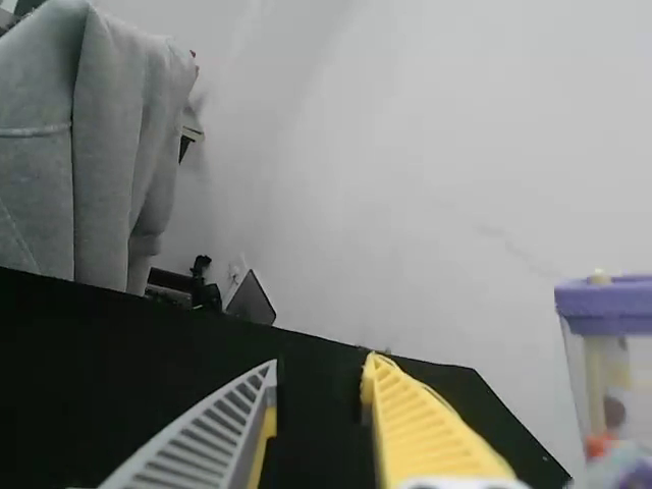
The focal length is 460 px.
Between the surface at [582, 205] and the surface at [352, 169], the more distant from the lens is the surface at [352, 169].
Going straight from the surface at [276, 106] to the surface at [332, 168] covers 0.379 metres.
Measured in 3D, the distance from the surface at [582, 205] to the surface at [80, 132] is 0.666 metres.
